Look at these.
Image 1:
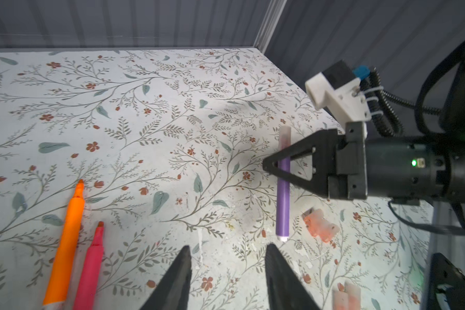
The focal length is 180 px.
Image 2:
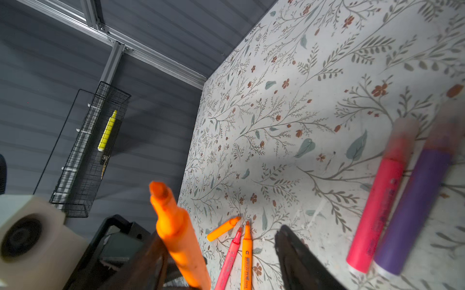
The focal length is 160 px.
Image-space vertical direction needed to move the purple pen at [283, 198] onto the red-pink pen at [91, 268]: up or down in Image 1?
Down.
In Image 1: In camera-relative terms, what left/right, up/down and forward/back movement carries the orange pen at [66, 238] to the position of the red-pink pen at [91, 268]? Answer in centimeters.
2.9 cm right, 2.5 cm down, 0.5 cm back.
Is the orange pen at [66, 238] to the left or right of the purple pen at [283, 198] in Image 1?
Left.
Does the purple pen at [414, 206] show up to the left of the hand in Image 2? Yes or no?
No.
